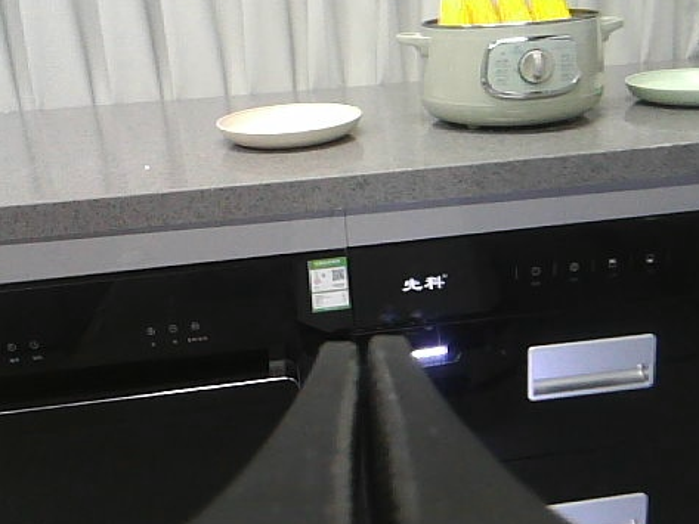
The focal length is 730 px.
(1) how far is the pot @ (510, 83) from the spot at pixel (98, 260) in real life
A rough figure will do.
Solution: 21 in
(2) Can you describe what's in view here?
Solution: A speckled grey countertop holds a pale shallow dish, a light grey-green pot with a dial and something yellow on top, and part of a green dish at the right. Below it are glossy black built-in appliance fronts with small control icons, a green and white label, a lit strip and silver handles. A pale curtain hangs behind the counter, and dark blurry gripper fingers reach in from the bottom.
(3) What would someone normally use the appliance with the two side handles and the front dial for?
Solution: It looks like an electric cooking pot, which is normally used for heating and cooking food.
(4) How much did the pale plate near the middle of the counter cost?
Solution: Can't tell from the photo.
